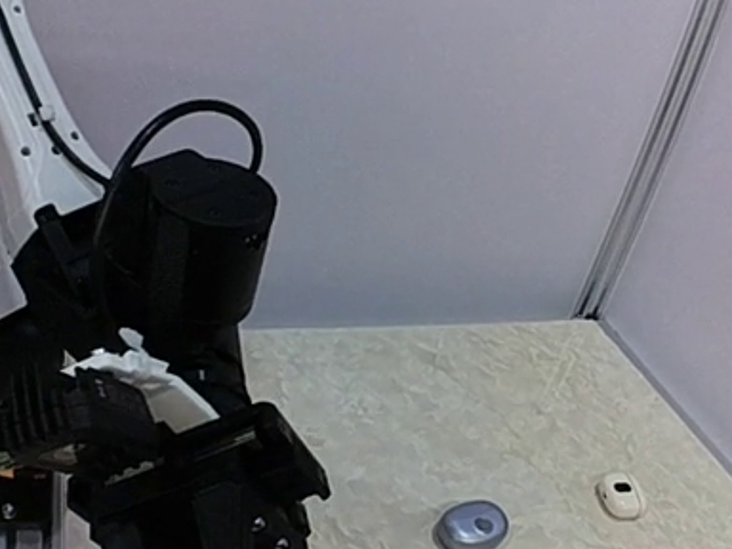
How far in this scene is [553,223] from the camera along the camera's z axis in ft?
2.837

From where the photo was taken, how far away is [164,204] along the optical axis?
0.267 metres

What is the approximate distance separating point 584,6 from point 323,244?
1.386 ft

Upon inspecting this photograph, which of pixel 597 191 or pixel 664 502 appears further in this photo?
pixel 597 191

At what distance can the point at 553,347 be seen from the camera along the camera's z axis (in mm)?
831

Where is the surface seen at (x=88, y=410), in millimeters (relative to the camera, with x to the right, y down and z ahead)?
(-81, 39, 174)

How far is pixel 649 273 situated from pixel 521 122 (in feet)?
0.975

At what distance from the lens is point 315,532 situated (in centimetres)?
51.5

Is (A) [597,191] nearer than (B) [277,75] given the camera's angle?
No

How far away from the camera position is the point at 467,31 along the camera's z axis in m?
0.673

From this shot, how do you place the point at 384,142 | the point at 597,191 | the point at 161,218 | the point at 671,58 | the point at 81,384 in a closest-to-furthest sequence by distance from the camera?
the point at 81,384
the point at 161,218
the point at 384,142
the point at 671,58
the point at 597,191

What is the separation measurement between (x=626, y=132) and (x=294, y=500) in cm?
73.2

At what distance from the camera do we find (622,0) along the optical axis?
2.302 ft

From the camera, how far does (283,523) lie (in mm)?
248

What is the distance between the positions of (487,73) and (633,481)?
1.558 ft

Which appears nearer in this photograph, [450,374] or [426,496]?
[426,496]

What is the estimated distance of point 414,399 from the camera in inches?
27.20

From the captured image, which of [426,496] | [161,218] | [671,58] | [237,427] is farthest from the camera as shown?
[671,58]

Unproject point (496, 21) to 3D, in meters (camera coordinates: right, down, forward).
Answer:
(0.141, -0.282, 0.676)

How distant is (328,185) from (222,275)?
0.463 metres

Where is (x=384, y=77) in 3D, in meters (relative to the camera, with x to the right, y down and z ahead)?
(0.017, -0.211, 0.675)

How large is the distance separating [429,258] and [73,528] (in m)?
0.536

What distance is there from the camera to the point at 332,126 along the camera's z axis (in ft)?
2.263
